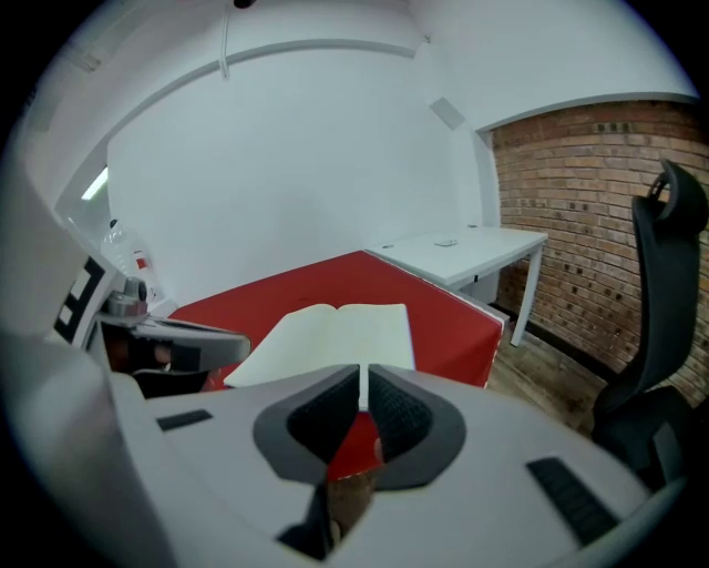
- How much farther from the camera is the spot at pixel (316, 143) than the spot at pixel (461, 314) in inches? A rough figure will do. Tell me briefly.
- Just about 17 in.
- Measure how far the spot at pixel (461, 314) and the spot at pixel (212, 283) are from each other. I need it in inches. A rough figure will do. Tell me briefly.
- Somewhere around 43 in.
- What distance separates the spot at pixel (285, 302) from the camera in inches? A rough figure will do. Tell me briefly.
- 19 in, roughly.
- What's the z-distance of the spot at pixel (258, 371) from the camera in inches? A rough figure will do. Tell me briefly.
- It's 9 in away.
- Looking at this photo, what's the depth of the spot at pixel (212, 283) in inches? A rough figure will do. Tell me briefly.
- 29 in from the camera.
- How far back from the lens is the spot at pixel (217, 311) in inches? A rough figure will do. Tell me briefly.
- It's roughly 21 in from the lens.
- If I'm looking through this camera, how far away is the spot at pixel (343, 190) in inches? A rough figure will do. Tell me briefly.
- Close to 32 in.
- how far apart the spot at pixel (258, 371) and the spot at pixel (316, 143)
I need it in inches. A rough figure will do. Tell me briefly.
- Roughly 38 in.
